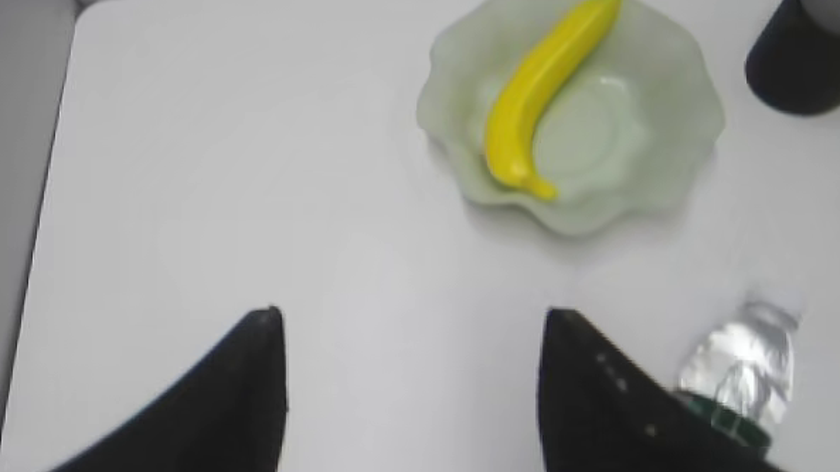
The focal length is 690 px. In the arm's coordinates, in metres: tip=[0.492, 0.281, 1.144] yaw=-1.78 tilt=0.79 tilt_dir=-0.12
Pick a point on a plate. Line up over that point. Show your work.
Plate: at (677, 160)
Going straight down, the gripper lands at: (447, 451)
Offset right in the image ≈ 0.167 m
Offset up in the image ≈ 0.191 m
Image right, in the arm's axes = (cos(yaw), sin(yaw)) = (cos(-1.78), sin(-1.78)) = (-0.208, -0.978)
Image up, in the arm's axes = (-sin(yaw), cos(yaw)) = (0.978, -0.208)
Move = offset right · image right + offset up · image up = 0.167 · (-0.208, -0.978) + 0.191 · (0.978, -0.208) = (0.152, -0.203) m
Goal = tip + move = (0.492, 0.281) + (0.152, -0.203) = (0.644, 0.078) m
Distance to move = √(0.152² + (-0.203)²) = 0.254 m
Lined up before the move (within 0.02 m)? 0.254 ≥ 0.02, so no
